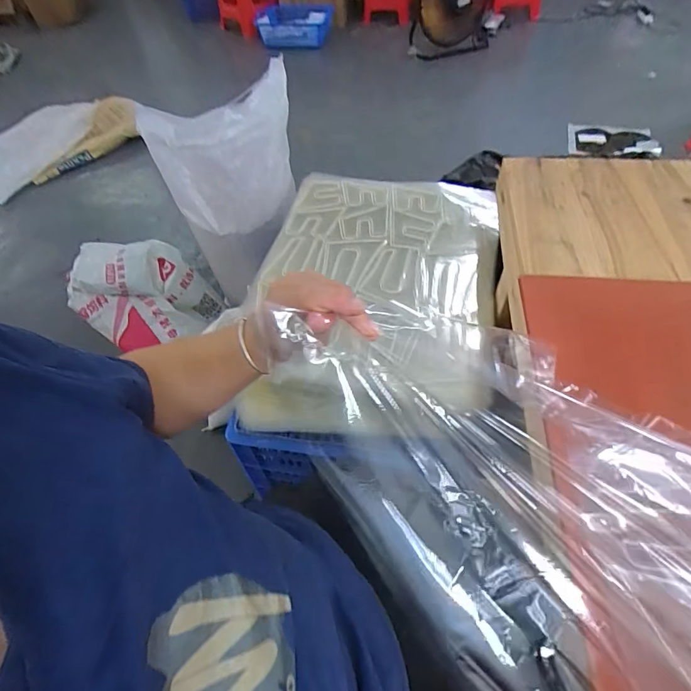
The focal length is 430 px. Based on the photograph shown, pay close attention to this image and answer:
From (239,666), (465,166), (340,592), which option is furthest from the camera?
(465,166)

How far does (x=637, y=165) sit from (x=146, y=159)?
2409 millimetres

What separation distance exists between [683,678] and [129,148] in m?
2.925

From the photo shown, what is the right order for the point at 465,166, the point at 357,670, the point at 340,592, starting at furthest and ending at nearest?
the point at 465,166 → the point at 340,592 → the point at 357,670

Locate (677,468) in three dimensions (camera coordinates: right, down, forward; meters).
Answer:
(0.331, 0.123, 0.427)

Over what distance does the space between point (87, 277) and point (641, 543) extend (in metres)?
1.400

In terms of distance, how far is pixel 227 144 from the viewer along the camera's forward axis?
107.8cm

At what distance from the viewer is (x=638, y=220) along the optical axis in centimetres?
68.4

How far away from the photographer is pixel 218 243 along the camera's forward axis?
4.057ft

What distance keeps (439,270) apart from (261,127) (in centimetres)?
59.2

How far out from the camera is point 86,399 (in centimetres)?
25.4

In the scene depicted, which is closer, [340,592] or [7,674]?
[7,674]

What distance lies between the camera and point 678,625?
1.123 ft

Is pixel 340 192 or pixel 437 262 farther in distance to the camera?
pixel 340 192

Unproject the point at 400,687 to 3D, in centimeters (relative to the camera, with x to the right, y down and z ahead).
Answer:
(4.8, 29.6, 37.1)

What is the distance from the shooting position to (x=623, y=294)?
58.4 cm

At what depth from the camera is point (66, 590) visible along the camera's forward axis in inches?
7.41

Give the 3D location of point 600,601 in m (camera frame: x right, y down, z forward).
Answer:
(0.207, 0.208, 0.348)

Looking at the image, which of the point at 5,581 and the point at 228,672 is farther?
the point at 228,672

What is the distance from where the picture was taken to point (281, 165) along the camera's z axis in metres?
1.100

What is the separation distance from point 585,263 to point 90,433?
0.645 meters

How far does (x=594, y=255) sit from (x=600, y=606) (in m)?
0.483

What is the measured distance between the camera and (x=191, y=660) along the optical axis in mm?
220
